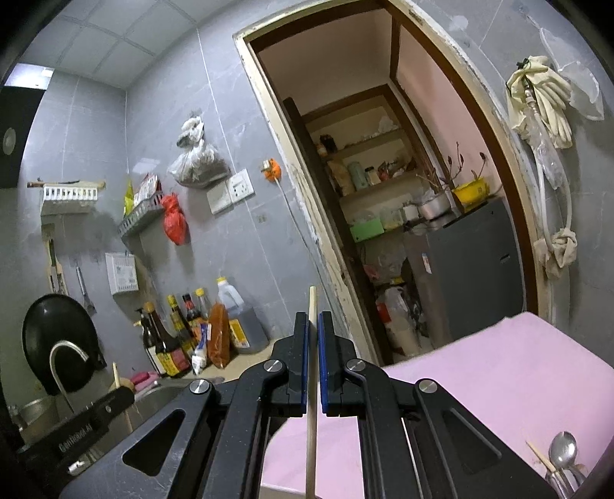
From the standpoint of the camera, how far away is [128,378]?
59.1cm

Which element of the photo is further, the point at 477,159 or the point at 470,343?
the point at 477,159

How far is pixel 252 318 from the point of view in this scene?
69.0cm

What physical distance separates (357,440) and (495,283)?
3.454 ft

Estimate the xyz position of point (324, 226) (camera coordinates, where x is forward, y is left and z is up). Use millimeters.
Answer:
(685, -46, 96)

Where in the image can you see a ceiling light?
[27,75]

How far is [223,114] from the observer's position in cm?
69.0

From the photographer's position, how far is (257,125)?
2.200 ft

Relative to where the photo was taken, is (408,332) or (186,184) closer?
(186,184)

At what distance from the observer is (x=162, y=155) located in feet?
2.556

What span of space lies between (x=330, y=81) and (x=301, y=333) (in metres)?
2.270

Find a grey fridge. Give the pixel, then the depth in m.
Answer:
[467, 268], 0.884 m

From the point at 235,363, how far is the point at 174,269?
45.8cm

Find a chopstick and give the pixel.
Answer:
(312, 303)

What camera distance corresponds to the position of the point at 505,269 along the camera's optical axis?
846mm

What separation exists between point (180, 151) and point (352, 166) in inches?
56.94

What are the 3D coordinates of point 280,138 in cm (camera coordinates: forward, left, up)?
(66.8, 8.9, 37.7)

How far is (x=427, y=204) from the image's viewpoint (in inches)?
47.14

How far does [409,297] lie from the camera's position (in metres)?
1.563

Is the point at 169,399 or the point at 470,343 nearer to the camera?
the point at 470,343
